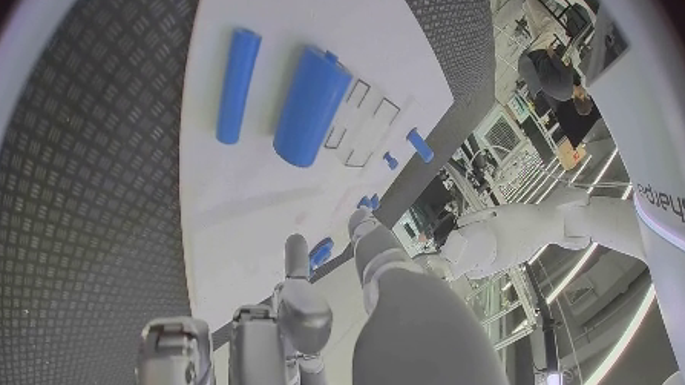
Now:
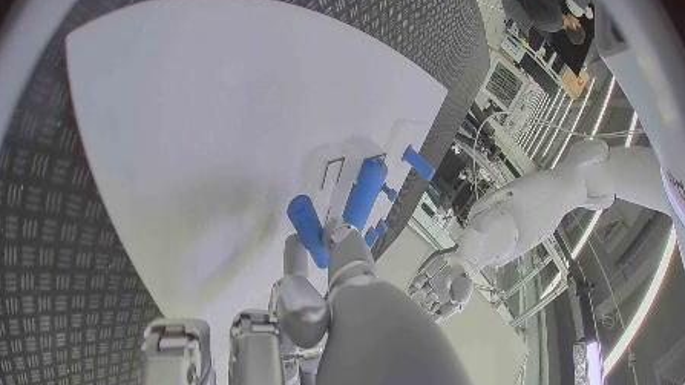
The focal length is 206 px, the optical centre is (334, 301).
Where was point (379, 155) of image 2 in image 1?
[395, 106]
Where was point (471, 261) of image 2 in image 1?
[451, 262]
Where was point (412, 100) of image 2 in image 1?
[426, 86]
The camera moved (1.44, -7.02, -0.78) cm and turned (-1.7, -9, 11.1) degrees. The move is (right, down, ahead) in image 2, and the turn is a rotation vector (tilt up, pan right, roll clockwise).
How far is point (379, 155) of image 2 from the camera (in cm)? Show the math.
In image 1: (395, 106)
Lens distortion: too large to triangulate
Depth ≈ 15.7 cm
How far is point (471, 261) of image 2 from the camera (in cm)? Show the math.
In image 1: (451, 262)
Lens distortion: too large to triangulate
Depth ≈ 35.8 cm
